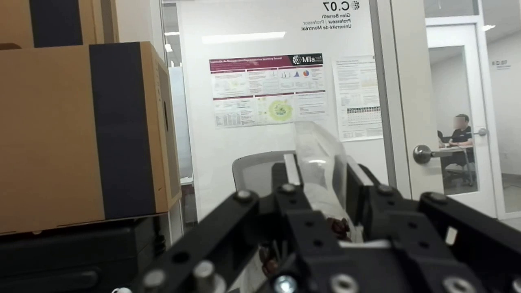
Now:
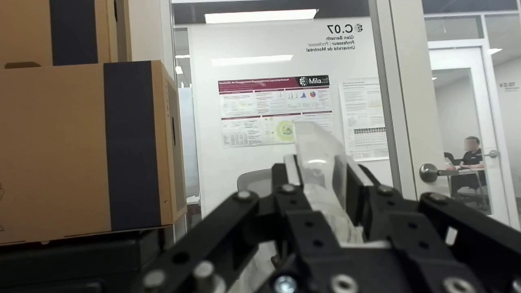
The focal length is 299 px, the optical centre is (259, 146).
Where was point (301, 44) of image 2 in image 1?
[296, 23]
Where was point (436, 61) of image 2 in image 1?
[431, 39]
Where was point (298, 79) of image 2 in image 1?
[291, 57]
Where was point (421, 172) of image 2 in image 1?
[415, 154]
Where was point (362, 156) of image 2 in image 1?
[354, 135]
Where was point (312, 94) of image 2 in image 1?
[306, 73]
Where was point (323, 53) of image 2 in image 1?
[319, 32]
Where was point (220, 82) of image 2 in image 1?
[211, 61]
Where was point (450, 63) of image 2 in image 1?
[445, 40]
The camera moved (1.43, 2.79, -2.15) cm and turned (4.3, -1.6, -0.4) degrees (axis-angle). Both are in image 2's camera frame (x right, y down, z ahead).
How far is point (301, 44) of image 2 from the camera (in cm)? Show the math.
Match in image 1: (296, 23)
Lens distortion: small
Corrected for the turn = (296, 23) rotated by (-4.3, 1.6, 0.4) degrees = (304, 48)
Parallax in y = 48 - 44 = 4 px, too small to triangulate
Estimated depth ~ 273.0 cm
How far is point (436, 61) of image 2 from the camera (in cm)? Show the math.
Match in image 1: (431, 39)
Lens distortion: small
Corrected for the turn = (431, 39) rotated by (-4.3, 1.6, 0.4) degrees = (439, 63)
Parallax in x = 439 - 436 = 3 px, too small to triangulate
Estimated depth ~ 339.6 cm
